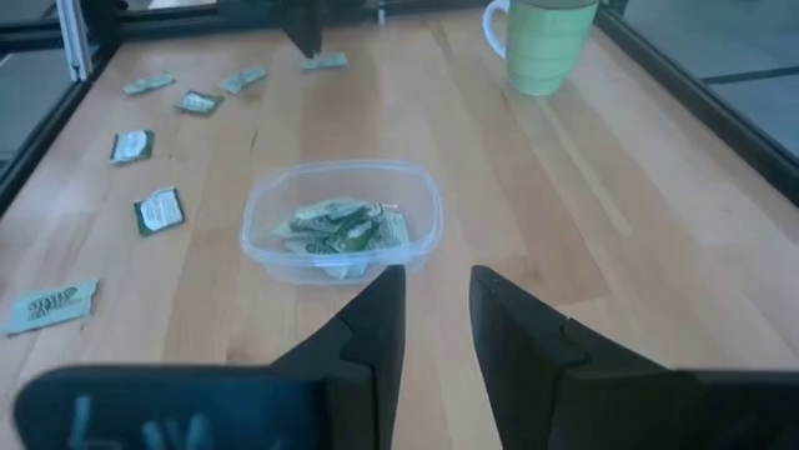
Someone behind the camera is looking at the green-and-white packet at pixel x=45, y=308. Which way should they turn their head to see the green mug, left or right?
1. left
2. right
2

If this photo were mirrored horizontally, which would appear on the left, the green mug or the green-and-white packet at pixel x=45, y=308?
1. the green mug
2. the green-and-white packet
1

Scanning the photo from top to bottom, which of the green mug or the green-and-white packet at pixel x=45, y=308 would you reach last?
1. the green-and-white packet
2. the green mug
1

